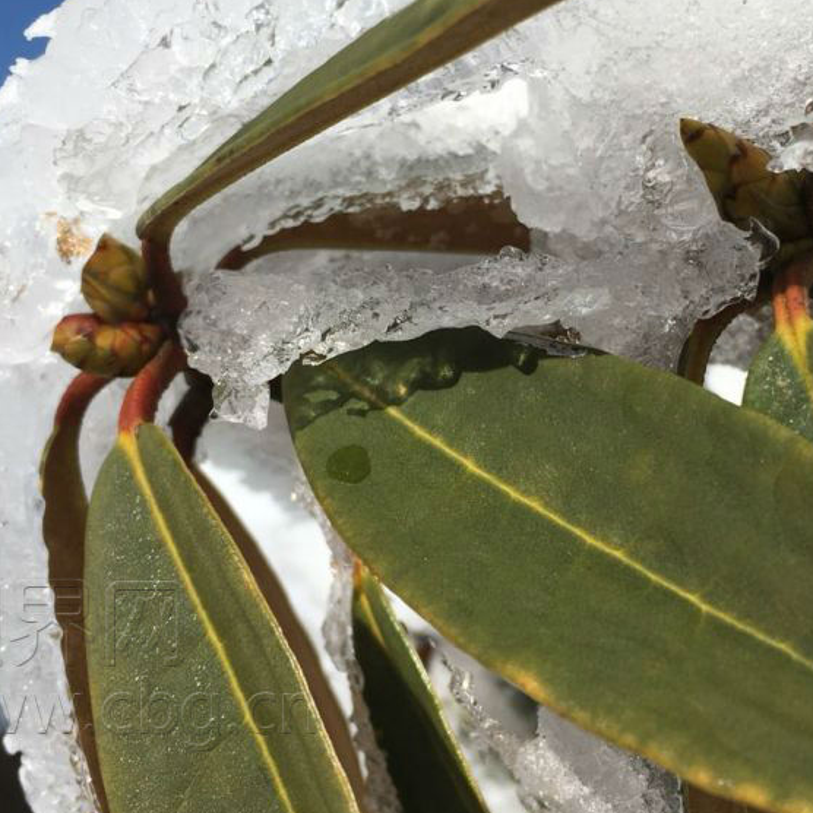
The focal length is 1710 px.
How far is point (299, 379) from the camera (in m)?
0.206
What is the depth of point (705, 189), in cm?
20.3
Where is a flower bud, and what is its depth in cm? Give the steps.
Location: (106, 344)
Edge pixels: (53, 339), (157, 348)
Apparent size = sqrt((157 - 53)^2 + (348 - 339)^2) = 104 px
Actual size ≈ 1.3 cm
Depth = focal length * actual size / apparent size = 1710 * 1.3 / 104 = 21.4 cm
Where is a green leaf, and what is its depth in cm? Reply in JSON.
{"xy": [470, 22], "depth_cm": 17.7}
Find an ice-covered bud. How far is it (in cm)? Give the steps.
Location: (747, 182)
Edge pixels: (682, 122), (807, 239)
Apparent size = sqrt((807 - 682)^2 + (239 - 122)^2) = 171 px
Actual size ≈ 2.0 cm
Depth = focal length * actual size / apparent size = 1710 * 2.0 / 171 = 20.0 cm
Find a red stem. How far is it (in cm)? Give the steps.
Location: (149, 386)
Edge pixels: (122, 430), (177, 344)
Apparent size = sqrt((177 - 122)^2 + (430 - 344)^2) = 102 px
Actual size ≈ 1.3 cm
Depth = focal length * actual size / apparent size = 1710 * 1.3 / 102 = 21.8 cm
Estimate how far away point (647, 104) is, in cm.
20.5
